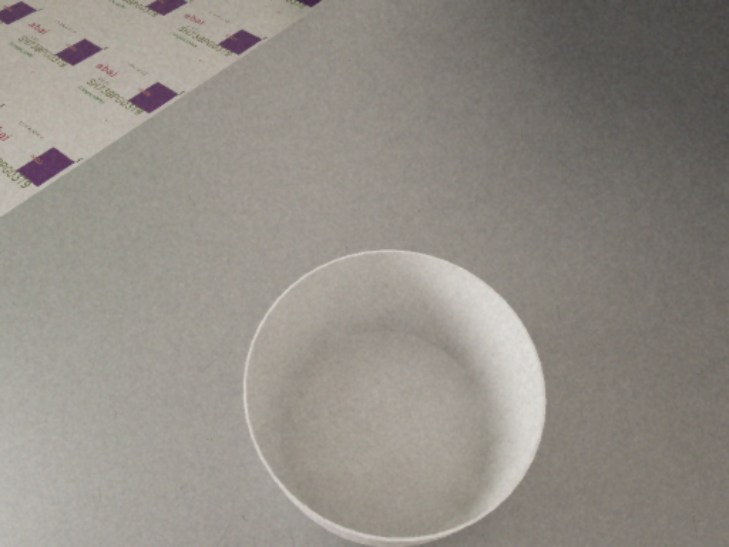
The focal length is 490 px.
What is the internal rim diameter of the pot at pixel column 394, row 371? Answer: 0.127 m
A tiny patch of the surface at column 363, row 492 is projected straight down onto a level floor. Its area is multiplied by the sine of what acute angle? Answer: 90°
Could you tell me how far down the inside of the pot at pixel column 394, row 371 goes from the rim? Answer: 0.081 m
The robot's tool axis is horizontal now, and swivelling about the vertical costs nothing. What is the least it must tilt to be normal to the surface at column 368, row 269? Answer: 1°
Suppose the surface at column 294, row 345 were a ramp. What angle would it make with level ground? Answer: 86°
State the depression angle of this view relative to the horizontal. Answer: 57°
